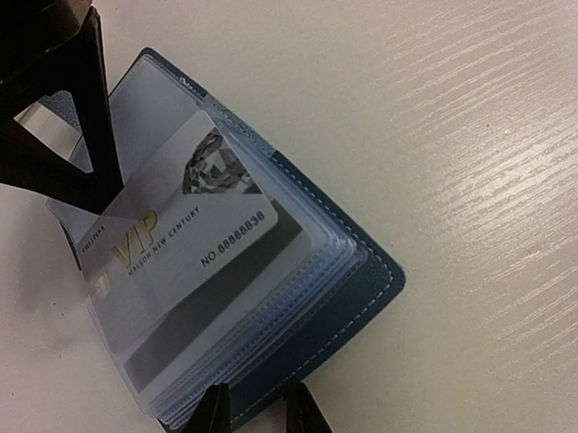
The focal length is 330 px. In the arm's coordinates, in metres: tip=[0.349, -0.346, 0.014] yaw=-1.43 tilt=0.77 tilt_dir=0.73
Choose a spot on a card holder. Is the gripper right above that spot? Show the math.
Card holder: at (280, 324)
Spot straight below the gripper: (263, 396)
Gap right in the image: about 0.009 m
Gap up in the image: about 0.025 m
Image right, in the arm's axes = (cos(yaw), sin(yaw)) = (cos(-1.43), sin(-1.43)) = (0.140, -0.990)
Image up, in the arm's axes = (-sin(yaw), cos(yaw)) = (0.990, 0.140)
Move = gap right * image right + gap up * image up = 0.009 * (0.140, -0.990) + 0.025 * (0.990, 0.140) = (0.026, -0.005) m
New position = tip + move = (0.349, -0.346) + (0.026, -0.005) = (0.375, -0.351) m
Length of the move = sqrt(0.026^2 + (-0.005)^2) = 0.026 m
Lined up (within 0.02 m)? 0.026 >= 0.02, so no
